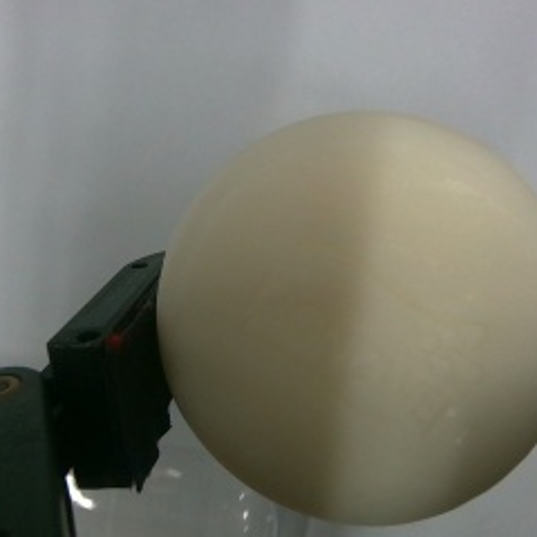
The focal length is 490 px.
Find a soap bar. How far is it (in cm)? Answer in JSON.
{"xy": [370, 312], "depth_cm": 6.5}
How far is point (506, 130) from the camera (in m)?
0.127
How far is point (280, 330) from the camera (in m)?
0.067
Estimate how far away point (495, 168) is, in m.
0.069
